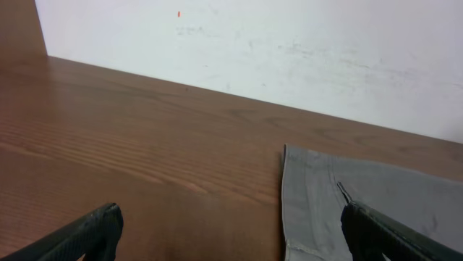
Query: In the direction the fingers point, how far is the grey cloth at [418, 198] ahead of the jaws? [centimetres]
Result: Roughly 24 cm.
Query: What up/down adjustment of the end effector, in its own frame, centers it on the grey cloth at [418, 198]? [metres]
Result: 0.21 m down.
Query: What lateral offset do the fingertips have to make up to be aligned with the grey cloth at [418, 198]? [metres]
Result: 0.32 m to the right.
